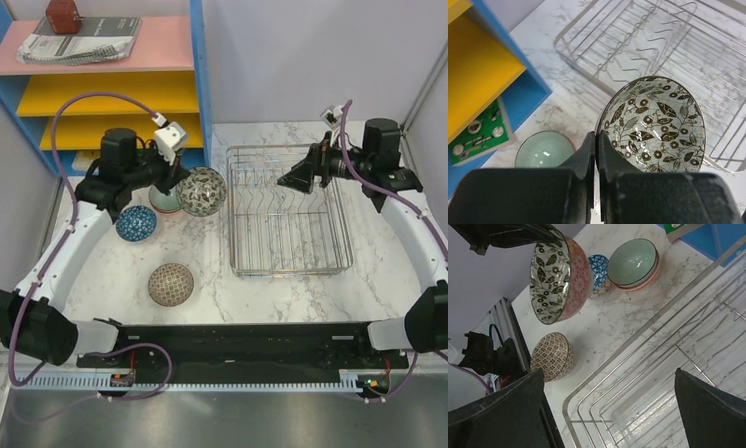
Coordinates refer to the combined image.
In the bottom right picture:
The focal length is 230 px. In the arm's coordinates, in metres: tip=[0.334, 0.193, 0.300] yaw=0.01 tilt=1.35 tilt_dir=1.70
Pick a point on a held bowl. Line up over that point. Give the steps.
Held bowl: at (553, 272)
Spot straight below the gripper: (692, 425)
Offset right in the image ≈ -0.115 m
Offset up in the image ≈ 0.184 m
Image right, in the arm's axes = (cos(yaw), sin(yaw)) = (cos(0.01), sin(0.01)) = (1.000, 0.010)
Image up, in the arm's axes = (-sin(yaw), cos(yaw)) = (-0.010, 1.000)
Move = offset right × image right + offset up × image up = -0.115 × (1.000, 0.010) + 0.184 × (-0.010, 1.000) = (-0.117, 0.183) m
New position = tip + move = (0.334, 0.193) + (-0.117, 0.183) = (0.217, 0.376) m
Distance to move = √((-0.117)² + 0.183²) = 0.217 m
Lined up to begin with (within 0.02 m)? 0.217 ≥ 0.02, so no
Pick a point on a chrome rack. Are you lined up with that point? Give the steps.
Chrome rack: at (695, 364)
Spot straight below the gripper: (692, 425)
Offset right in the image ≈ 0.022 m
Offset up in the image ≈ 0.101 m
Image right, in the arm's axes = (cos(yaw), sin(yaw)) = (cos(0.01), sin(0.01)) = (1.000, 0.010)
Image up, in the arm's axes = (-sin(yaw), cos(yaw)) = (-0.010, 1.000)
Move = offset right × image right + offset up × image up = 0.022 × (1.000, 0.010) + 0.101 × (-0.010, 1.000) = (0.021, 0.101) m
New position = tip + move = (0.334, 0.193) + (0.021, 0.101) = (0.355, 0.294) m
Distance to move = √(0.021² + 0.101²) = 0.103 m
Lined up (within 0.02 m)? 0.103 ≥ 0.02, so no
